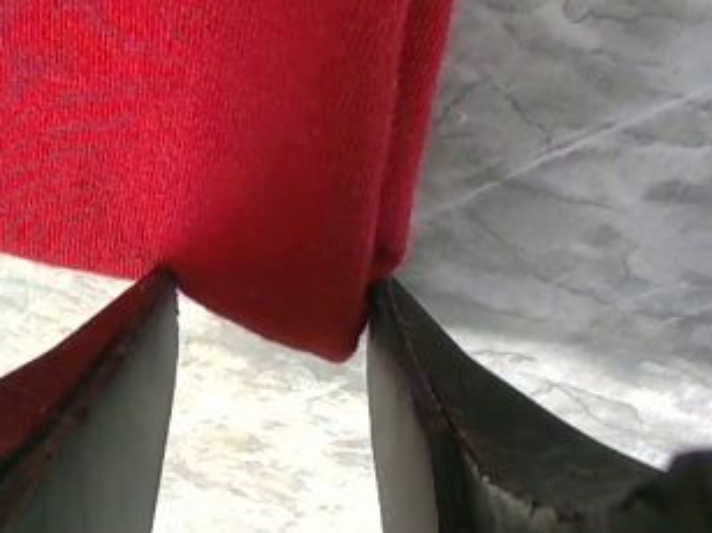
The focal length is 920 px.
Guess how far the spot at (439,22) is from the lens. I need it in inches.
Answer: 4.1 in
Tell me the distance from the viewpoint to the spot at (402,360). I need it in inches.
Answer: 4.2 in
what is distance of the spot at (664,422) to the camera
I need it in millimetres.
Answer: 160 mm
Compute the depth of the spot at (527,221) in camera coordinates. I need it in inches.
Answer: 5.1 in
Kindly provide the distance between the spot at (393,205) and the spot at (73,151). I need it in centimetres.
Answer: 4.8 cm
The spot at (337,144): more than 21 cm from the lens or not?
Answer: Nope
